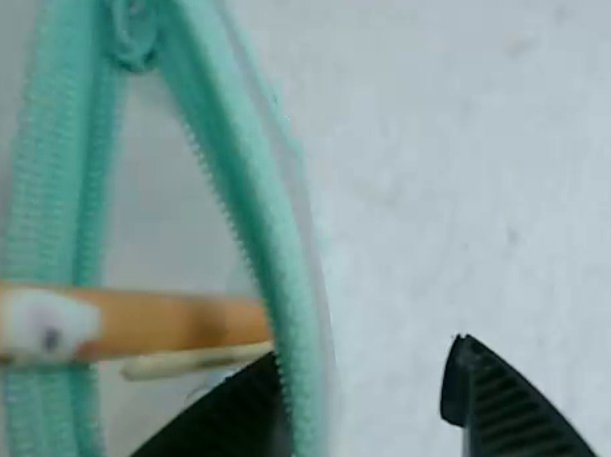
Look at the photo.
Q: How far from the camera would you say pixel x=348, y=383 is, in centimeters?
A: 28.3 cm
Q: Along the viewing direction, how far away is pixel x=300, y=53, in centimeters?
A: 30.1 cm
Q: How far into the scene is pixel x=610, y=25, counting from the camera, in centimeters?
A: 30.7 cm
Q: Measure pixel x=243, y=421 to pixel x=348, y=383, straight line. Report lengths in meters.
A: 0.185 m
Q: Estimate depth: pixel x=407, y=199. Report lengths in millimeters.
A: 294 mm
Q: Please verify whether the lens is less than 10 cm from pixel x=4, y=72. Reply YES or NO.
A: NO
